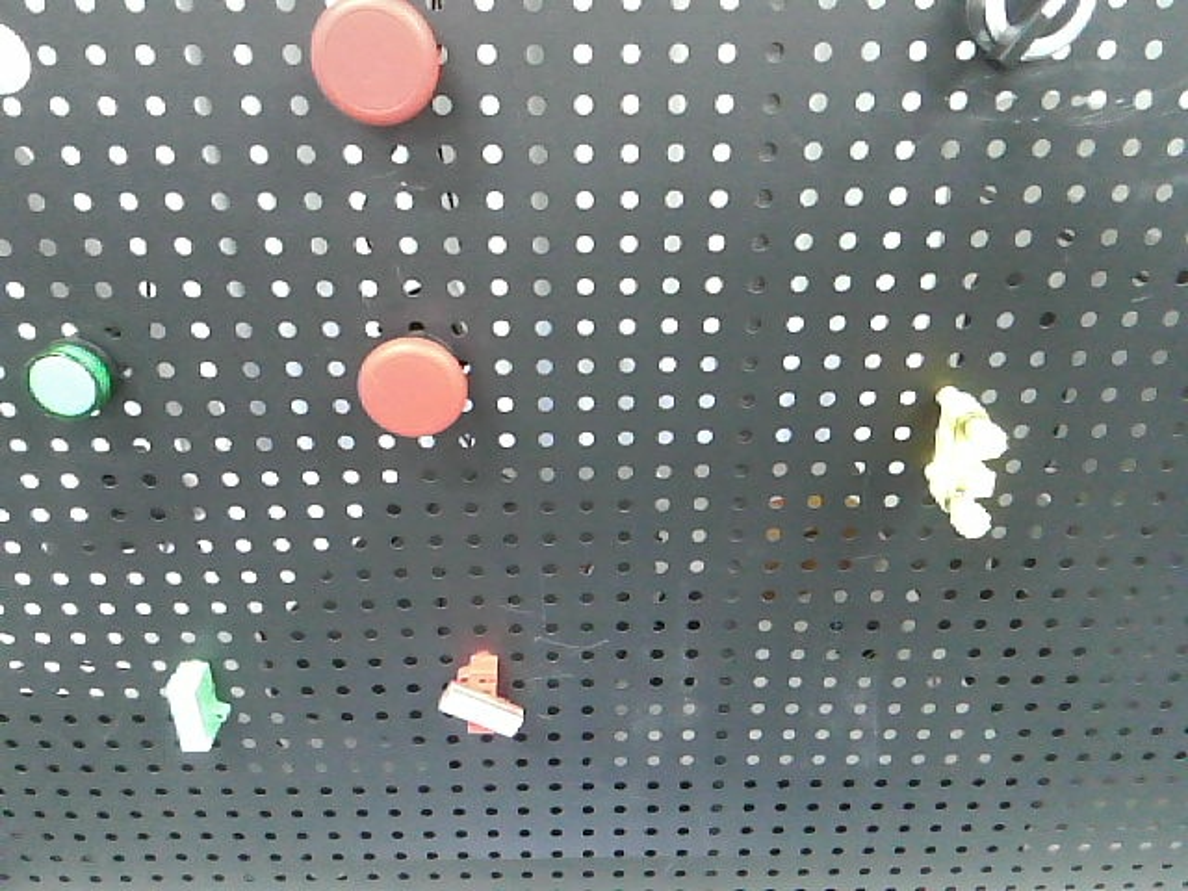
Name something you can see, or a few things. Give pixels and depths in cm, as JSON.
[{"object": "green illuminated push button", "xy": [69, 379], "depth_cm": 33.3}, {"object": "black perforated pegboard", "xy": [680, 444], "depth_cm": 36.7}, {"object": "large red push button", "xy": [379, 64], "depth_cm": 28.0}, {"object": "small red push button", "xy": [411, 387], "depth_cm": 32.6}]
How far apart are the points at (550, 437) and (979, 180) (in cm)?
18.3
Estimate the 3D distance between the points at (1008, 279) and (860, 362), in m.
0.061
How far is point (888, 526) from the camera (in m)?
0.387
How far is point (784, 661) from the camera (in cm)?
41.5
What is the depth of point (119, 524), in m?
0.376
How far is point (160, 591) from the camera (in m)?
0.392
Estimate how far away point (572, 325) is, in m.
0.343
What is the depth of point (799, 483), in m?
0.375
